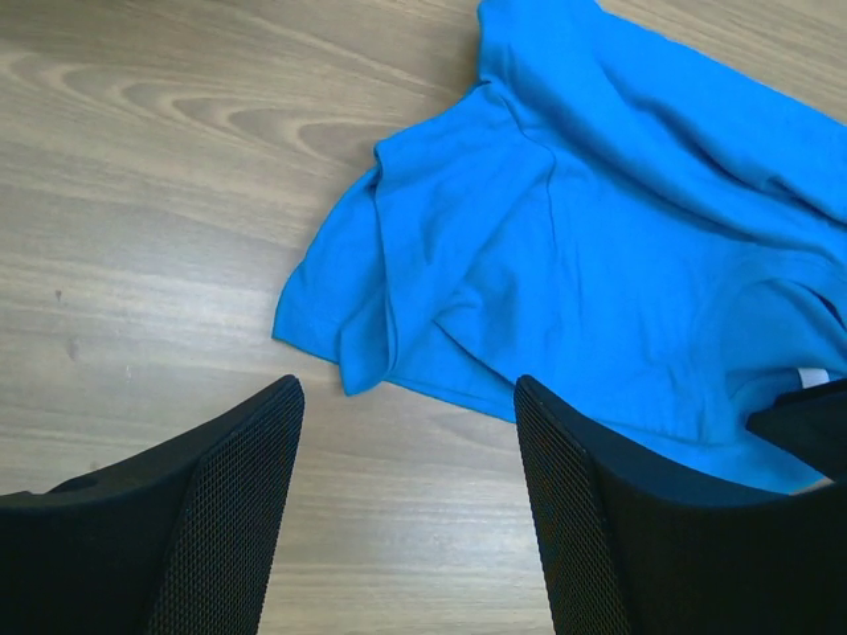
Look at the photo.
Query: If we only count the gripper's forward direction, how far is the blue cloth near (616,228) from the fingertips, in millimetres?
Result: 174 mm.
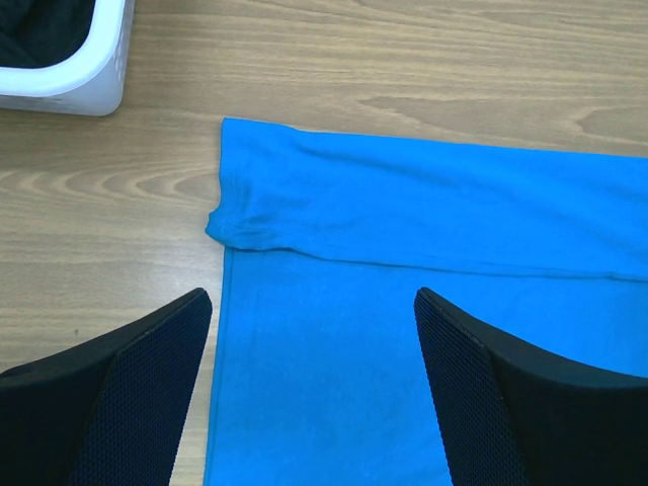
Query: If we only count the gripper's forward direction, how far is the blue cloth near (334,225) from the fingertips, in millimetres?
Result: 121 mm.
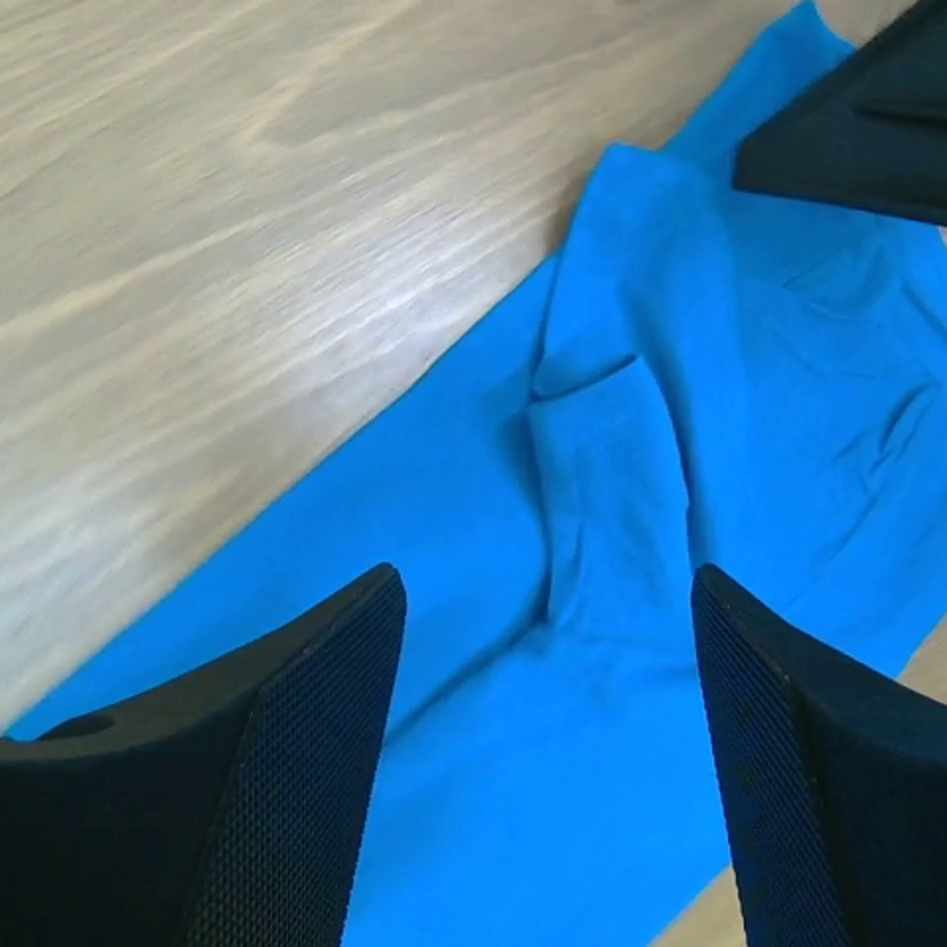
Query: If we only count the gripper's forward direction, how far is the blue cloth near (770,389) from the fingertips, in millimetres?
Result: 130 mm.
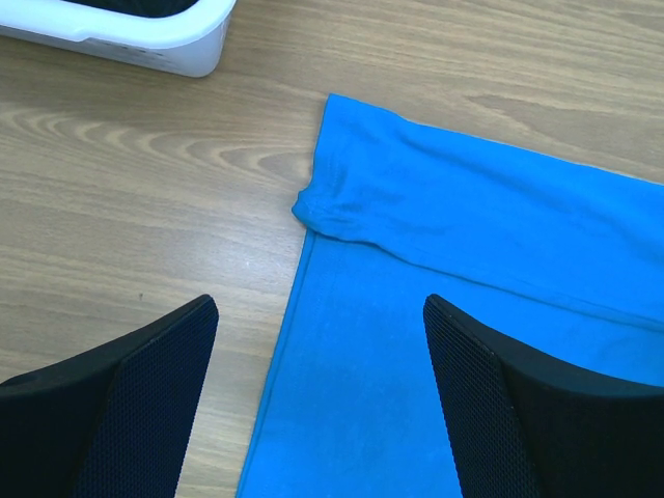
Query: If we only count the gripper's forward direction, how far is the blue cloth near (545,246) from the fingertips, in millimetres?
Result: 104 mm.
